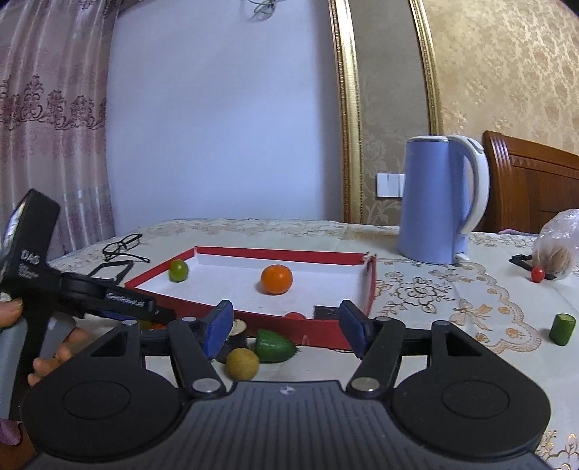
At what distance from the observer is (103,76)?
1.056 meters

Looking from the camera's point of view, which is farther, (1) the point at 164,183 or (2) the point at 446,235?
(1) the point at 164,183

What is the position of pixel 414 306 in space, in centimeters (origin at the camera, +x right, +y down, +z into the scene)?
(16.1, 8.2, 30.6)

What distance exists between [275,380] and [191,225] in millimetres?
738

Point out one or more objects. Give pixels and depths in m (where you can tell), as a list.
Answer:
- blue kettle (439, 199): 0.414 m
- green cylinder (562, 328)
- red tray (326, 330): 0.238 m
- plastic bag (559, 243)
- green pepper (273, 345): 0.226 m
- small tomato (538, 274)

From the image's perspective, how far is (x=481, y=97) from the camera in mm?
826

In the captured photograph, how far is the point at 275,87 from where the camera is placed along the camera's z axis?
3.318 ft

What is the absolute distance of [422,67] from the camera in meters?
0.811

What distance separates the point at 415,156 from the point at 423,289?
24.4 cm

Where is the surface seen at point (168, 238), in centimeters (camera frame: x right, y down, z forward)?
(-33.1, -0.7, 70.6)

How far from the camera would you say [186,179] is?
1.170 meters

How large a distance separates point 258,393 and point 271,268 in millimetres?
317

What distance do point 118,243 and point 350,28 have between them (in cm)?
110.7

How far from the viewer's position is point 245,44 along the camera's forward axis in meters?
0.971

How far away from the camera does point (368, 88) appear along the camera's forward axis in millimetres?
882

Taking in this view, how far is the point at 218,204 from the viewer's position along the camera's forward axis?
1.175m

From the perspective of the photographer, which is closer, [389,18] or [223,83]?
[389,18]

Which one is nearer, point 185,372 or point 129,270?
point 185,372
